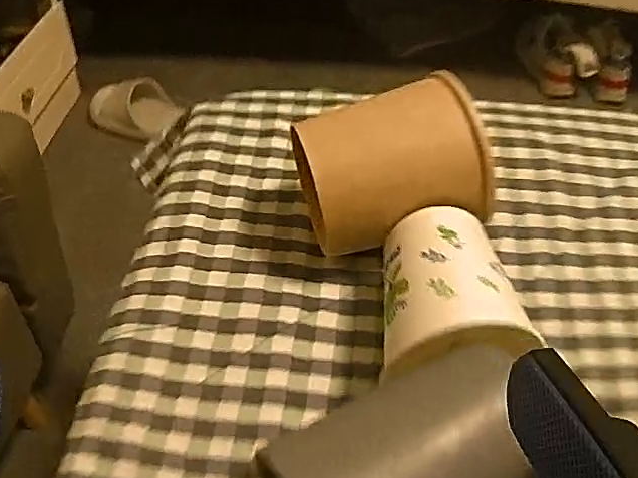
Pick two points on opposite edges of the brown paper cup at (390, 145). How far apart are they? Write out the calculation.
Physical span ≈ 6.4 cm
Edge pixels: (377, 94), (408, 216)
Span in pixels = √((408 − 377)² + (216 − 94)²) = 126 px
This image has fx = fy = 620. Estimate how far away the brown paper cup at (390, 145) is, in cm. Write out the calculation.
Distance from the camera = focal length × physical span / span in pixels = 620 × 6.4 / 126 = 31.5 cm
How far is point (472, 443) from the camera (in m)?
0.193
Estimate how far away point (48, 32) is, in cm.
117.4
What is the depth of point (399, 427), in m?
0.199
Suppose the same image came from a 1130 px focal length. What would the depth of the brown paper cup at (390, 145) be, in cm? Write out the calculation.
Distance from the camera = focal length × physical span / span in pixels = 1130 × 6.4 / 126 = 57.4 cm
